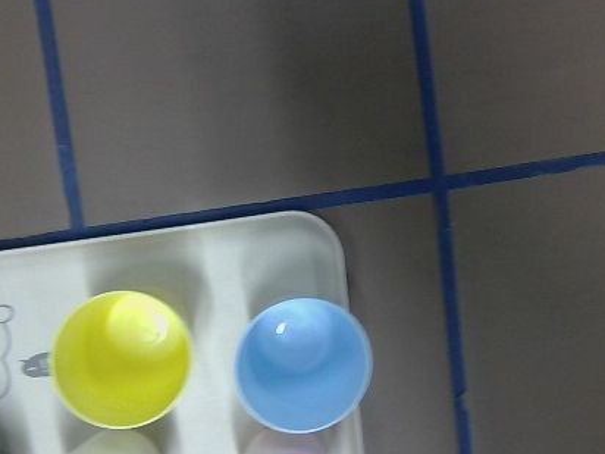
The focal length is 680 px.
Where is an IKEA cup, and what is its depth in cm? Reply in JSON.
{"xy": [119, 362], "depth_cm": 43.4}
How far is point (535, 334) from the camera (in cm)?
49.7
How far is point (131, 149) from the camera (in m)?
0.457
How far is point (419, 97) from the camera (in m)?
0.471
